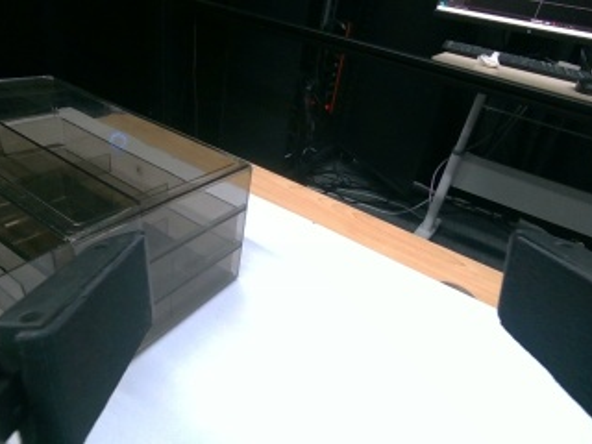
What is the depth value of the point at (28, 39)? approx. 105.5 centimetres
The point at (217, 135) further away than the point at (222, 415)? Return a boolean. true
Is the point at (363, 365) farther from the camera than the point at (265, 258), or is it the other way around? the point at (265, 258)
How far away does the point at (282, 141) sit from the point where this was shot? approx. 162.7 centimetres
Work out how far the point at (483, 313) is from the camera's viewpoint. approx. 34.8 centimetres
